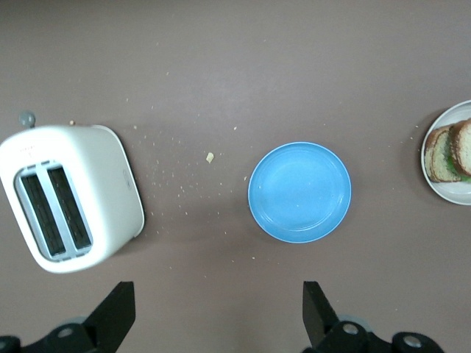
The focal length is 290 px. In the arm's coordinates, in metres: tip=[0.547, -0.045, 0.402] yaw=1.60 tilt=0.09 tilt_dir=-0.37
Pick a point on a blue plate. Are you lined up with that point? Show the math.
Blue plate: at (299, 185)
Spot straight below the gripper: (240, 175)
Offset right in the image ≈ 0.117 m
Offset up in the image ≈ -0.021 m
Image right, in the arm's axes = (cos(yaw), sin(yaw)) = (cos(1.60), sin(1.60)) = (-0.029, 1.000)
Image up, in the arm's axes = (-sin(yaw), cos(yaw)) = (-1.000, -0.029)
Move = offset right × image right + offset up × image up = 0.117 × (-0.029, 1.000) + (-0.021) × (-1.000, -0.029) = (0.018, 0.118) m
Goal = tip + move = (0.547, -0.045) + (0.018, 0.118) = (0.565, 0.073) m
Length of the move = √(0.018² + 0.118²) = 0.119 m
Lined up (within 0.02 m)? 0.119 ≥ 0.02, so no
